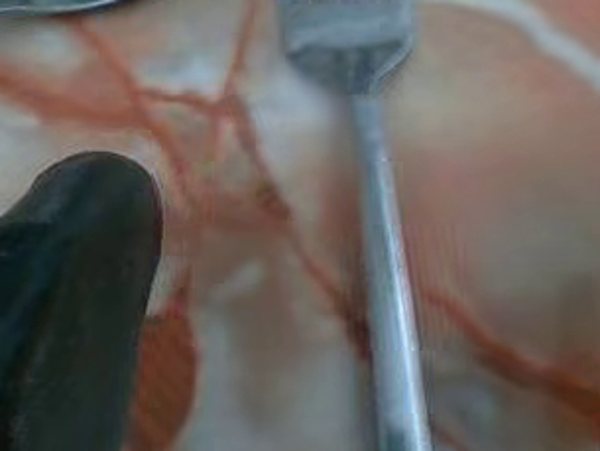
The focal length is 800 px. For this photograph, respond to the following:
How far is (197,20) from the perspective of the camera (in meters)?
0.136

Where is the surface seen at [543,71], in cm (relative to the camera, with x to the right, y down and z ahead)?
(4.1, -2.6, 13.0)

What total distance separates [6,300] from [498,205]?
0.076 meters

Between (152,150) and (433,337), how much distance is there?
0.053 meters

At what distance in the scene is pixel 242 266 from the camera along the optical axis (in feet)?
0.382

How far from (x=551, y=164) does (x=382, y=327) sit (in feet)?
0.130

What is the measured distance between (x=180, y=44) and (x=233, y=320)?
51 millimetres

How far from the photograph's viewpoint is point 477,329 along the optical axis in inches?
4.27

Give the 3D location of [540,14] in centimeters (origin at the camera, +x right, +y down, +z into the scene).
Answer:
(4.3, -3.8, 13.6)

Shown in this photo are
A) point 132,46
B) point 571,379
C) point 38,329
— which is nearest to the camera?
point 38,329

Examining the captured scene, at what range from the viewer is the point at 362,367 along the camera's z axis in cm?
10.8

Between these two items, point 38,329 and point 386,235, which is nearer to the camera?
point 38,329

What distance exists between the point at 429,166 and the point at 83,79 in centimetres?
5.9

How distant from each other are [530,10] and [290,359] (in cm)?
7.5

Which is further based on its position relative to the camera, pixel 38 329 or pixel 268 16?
pixel 268 16

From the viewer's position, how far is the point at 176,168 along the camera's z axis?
125 millimetres

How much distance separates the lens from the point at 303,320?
112mm

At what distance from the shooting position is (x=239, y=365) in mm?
110

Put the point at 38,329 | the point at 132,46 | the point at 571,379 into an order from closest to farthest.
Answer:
1. the point at 38,329
2. the point at 571,379
3. the point at 132,46

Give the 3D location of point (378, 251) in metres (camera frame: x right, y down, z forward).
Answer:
(0.011, 0.003, 0.109)

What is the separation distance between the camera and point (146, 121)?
0.423 feet

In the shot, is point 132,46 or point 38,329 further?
point 132,46

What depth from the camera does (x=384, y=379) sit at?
0.337 feet
